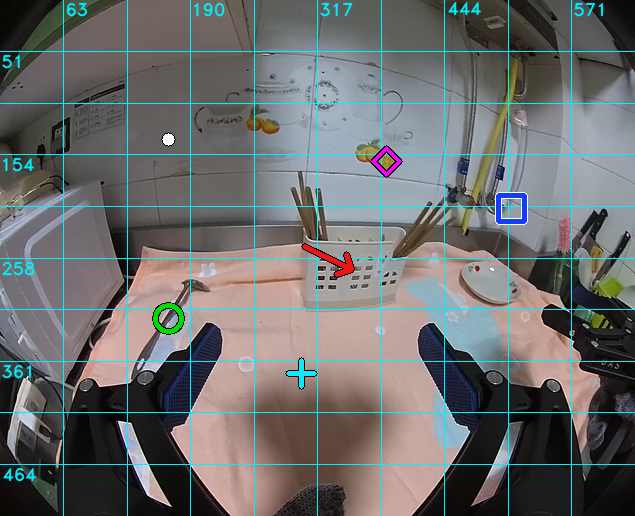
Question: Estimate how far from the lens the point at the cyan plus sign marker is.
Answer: Roughly 31.9 cm.

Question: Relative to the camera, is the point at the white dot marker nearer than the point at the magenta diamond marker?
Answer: Yes.

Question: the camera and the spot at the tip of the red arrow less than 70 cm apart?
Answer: Yes.

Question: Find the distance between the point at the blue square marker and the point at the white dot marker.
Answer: Close to 94.9 cm.

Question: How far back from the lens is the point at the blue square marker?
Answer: Around 59.9 cm.

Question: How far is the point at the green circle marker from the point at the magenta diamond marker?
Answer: My estimate is 53.3 cm.

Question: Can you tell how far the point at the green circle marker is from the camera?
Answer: Looks like 35.3 cm.

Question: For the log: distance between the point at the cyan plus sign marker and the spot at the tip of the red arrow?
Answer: Approximately 18.9 cm.

